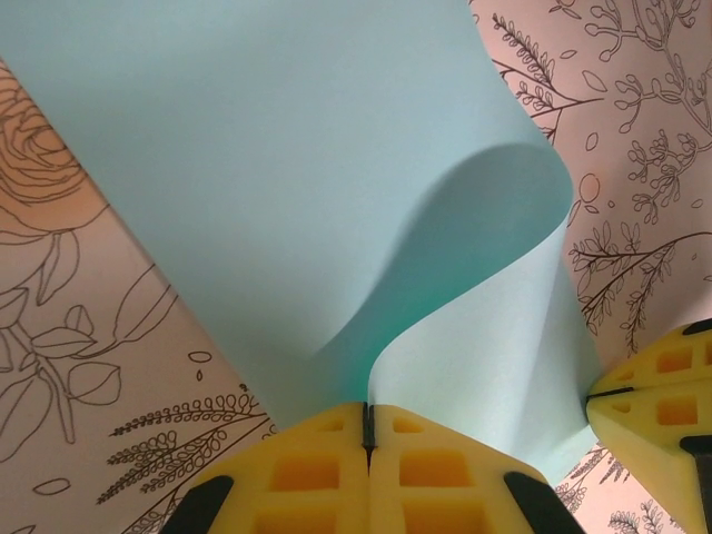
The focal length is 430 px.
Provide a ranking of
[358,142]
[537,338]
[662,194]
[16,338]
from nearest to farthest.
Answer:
[16,338] → [358,142] → [537,338] → [662,194]

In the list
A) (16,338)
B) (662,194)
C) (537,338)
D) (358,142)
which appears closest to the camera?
(16,338)

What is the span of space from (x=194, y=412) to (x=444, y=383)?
6.0cm

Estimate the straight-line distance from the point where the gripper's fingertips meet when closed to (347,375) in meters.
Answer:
0.014

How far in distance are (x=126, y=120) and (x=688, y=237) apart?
0.182 m

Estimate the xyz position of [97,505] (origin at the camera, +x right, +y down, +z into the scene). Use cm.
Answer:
(-5.2, 4.7, 8.4)

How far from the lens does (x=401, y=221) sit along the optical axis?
105mm

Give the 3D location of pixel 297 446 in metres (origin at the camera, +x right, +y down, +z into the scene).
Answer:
(-0.010, 0.030, 0.072)

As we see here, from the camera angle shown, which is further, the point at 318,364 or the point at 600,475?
the point at 600,475

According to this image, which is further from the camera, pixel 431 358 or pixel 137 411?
pixel 431 358

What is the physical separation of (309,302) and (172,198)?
3.5 cm

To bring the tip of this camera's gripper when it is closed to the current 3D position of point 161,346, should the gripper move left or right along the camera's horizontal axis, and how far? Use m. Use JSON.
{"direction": "left", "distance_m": 0.041}

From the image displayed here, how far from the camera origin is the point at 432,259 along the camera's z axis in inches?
4.32

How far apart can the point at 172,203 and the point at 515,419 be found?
0.360 ft

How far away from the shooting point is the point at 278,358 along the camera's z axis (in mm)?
96

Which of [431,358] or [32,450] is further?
[431,358]

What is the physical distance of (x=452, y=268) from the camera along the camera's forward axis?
113mm

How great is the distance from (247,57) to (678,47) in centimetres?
14.3

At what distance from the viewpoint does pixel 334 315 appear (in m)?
0.100

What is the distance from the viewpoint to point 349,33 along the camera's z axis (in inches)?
3.70

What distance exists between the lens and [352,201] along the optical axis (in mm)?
99

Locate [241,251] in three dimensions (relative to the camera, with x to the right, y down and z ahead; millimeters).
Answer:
(-24, -3, 90)

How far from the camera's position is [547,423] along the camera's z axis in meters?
0.136

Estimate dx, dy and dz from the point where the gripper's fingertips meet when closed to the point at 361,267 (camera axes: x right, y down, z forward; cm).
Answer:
(-0.2, -3.4, 0.8)

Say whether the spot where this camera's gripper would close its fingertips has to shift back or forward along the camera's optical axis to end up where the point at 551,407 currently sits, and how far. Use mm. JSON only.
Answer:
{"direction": "forward", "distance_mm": 42}

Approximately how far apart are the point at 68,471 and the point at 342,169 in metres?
0.081

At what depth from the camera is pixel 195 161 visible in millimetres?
84
